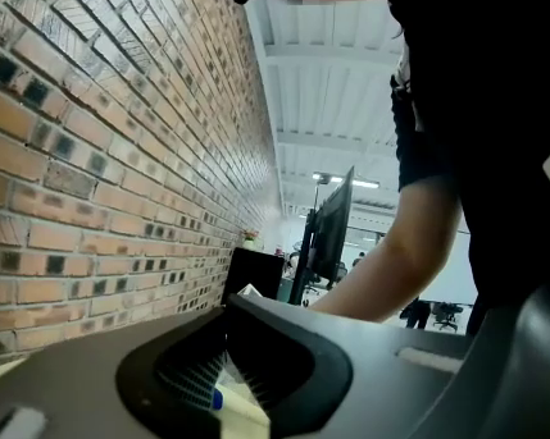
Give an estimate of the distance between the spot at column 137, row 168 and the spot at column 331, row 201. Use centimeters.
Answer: 137.9 cm
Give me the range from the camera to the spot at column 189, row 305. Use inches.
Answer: 37.3 in
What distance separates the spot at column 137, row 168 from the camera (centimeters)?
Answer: 43.7 cm
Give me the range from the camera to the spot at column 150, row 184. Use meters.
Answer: 0.505 m
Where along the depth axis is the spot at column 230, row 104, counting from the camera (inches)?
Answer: 37.7 in
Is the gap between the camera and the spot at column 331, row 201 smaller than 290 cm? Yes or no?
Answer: Yes
